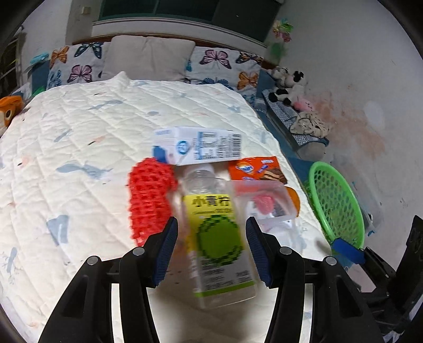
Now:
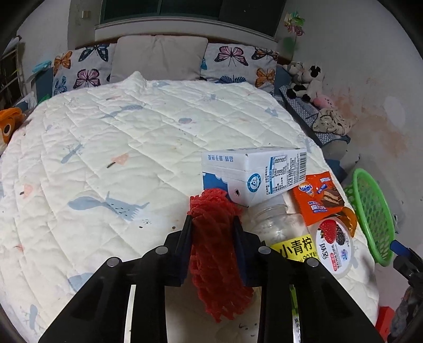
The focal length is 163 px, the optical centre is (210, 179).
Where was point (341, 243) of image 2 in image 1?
[279, 217]
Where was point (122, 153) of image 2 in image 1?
[100, 135]
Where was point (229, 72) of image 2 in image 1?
[212, 74]
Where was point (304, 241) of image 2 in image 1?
[221, 198]
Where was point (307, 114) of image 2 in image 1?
[286, 117]
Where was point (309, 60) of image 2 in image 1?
[294, 66]
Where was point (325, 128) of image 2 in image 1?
[302, 130]
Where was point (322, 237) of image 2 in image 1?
[255, 207]
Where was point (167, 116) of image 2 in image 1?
[140, 109]
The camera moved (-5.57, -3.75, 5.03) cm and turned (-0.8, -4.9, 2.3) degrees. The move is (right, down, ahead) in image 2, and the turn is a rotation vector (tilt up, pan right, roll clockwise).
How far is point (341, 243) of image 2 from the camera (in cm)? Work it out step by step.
In image 1: (279, 217)
Lens distortion: too large to triangulate
Depth ~ 14.6 cm
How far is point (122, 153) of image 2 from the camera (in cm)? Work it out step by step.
In image 1: (100, 135)
Lens distortion: too large to triangulate
Depth ~ 19.4 cm
